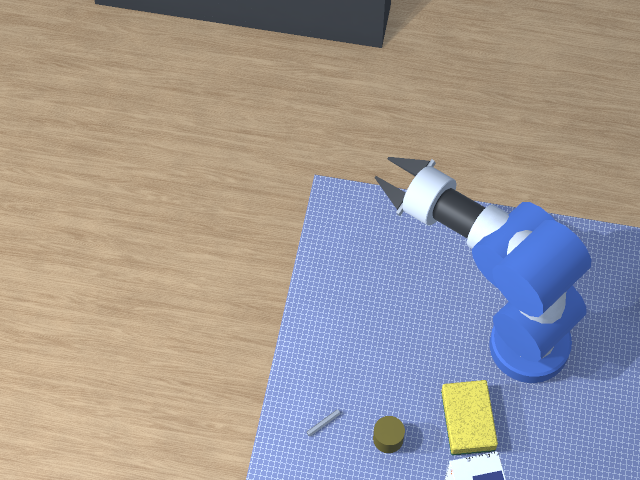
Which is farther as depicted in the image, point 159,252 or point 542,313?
point 159,252

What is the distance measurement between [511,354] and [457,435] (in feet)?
0.53

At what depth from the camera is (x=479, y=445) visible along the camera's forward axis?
2.05 m

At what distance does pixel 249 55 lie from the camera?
3.34 meters

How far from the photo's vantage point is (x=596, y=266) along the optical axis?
222.6 cm

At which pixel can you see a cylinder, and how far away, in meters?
(388, 434), 2.049 meters

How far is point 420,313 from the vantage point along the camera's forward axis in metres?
2.19

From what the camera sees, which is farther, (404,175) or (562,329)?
(404,175)

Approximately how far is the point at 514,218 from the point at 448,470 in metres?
0.40

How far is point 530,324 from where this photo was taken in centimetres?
199.3

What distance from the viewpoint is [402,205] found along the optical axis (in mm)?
2092

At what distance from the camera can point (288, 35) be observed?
3372 mm

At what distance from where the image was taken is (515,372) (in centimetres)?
210.5

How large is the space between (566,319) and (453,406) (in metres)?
0.22

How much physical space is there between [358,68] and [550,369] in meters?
1.40

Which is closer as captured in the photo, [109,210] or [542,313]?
[542,313]

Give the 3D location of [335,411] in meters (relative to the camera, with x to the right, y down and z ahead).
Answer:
(0.024, 0.269, 2.098)

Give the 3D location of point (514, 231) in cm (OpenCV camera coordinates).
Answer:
(29.0, -1.3, 199.9)
